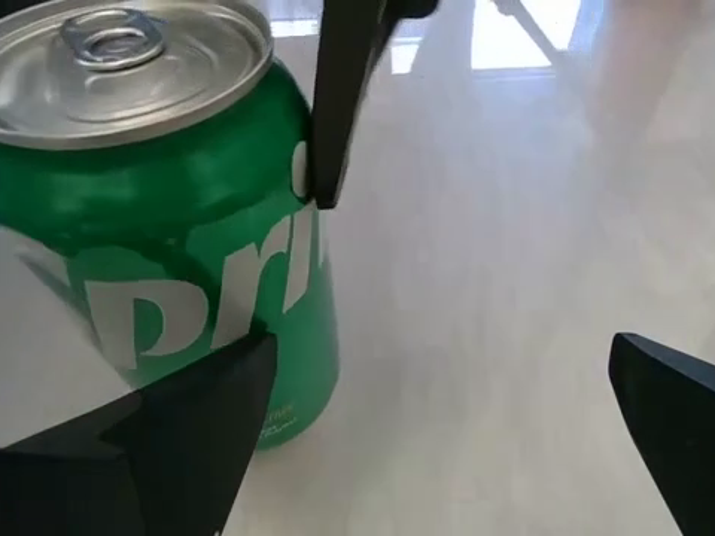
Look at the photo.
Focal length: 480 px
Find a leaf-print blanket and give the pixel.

not in this picture

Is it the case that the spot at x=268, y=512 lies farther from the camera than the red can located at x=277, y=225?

no red can visible

